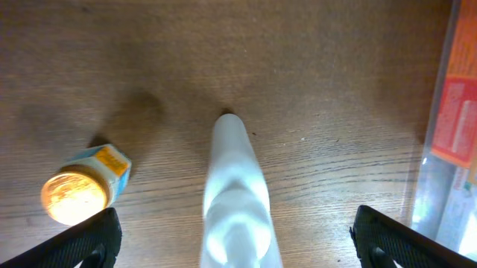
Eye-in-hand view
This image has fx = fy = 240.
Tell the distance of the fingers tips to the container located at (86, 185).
11.3 centimeters, roughly.
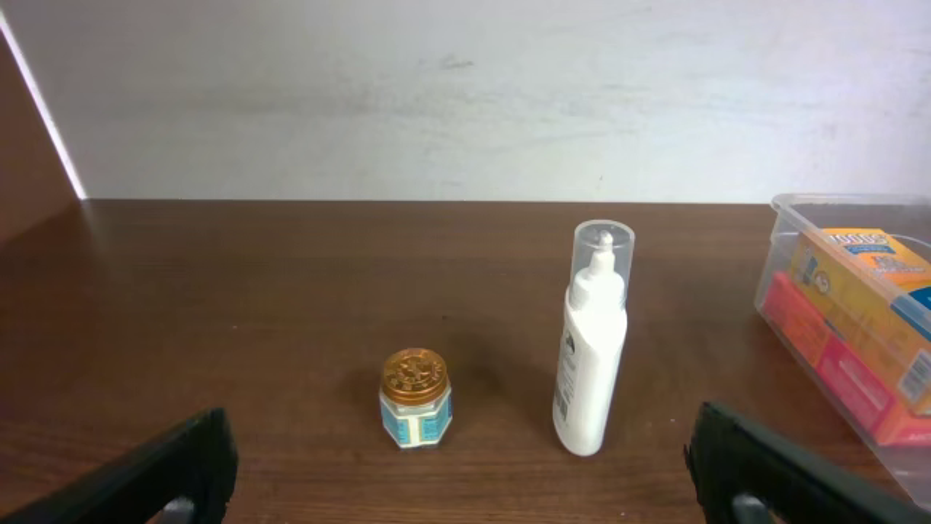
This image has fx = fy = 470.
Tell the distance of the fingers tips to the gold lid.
18.4 centimeters, roughly.
